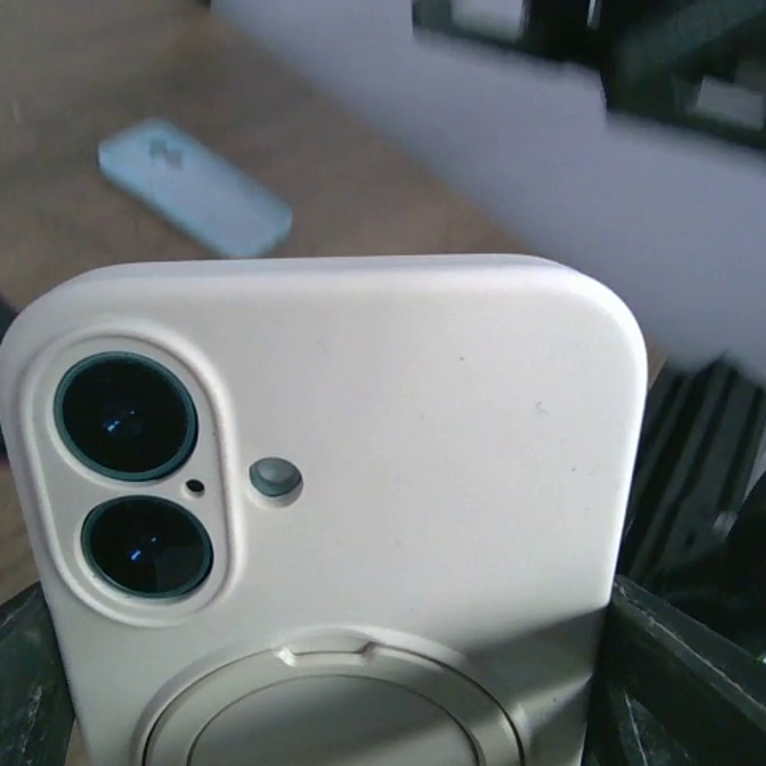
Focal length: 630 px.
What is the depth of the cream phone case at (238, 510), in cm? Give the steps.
Real size ≈ 7.3 cm
Endpoints: (23, 510), (624, 510)
Size in the image = 624 - 23 = 601 px
Distance from the camera = focal length · real size / size in the image = 630 · 7.3 / 601 = 7.7 cm
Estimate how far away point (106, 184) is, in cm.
48.5
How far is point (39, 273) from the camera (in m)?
0.415
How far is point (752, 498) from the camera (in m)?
0.342
